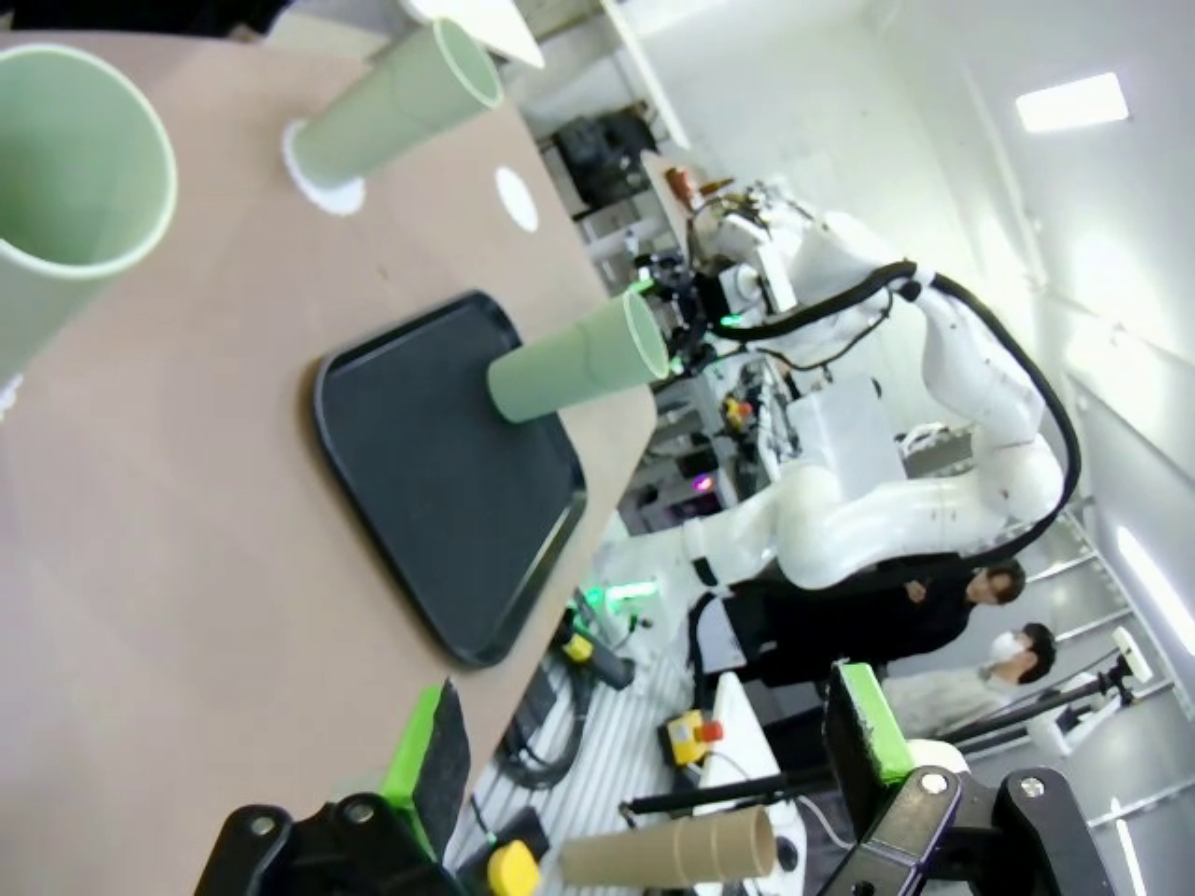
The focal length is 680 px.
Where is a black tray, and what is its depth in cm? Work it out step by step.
Pixel: (467, 499)
Edges: (390, 331), (528, 613)
Size in the image = √((528 − 390)² + (613 − 331)²) = 314 px
Physical size ≈ 26.3 cm
Depth = focal length × physical size / size in the image = 680 × 26.3 / 314 = 57.0 cm
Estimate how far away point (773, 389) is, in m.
2.80
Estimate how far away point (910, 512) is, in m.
0.88
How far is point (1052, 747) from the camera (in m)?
1.08
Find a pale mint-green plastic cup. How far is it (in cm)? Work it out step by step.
Pixel: (611, 353)
Edges: (492, 396), (658, 330)
Size in the image = √((658 − 492)² + (396 − 330)²) = 179 px
Physical size ≈ 17.2 cm
Depth = focal length × physical size / size in the image = 680 × 17.2 / 179 = 65.3 cm
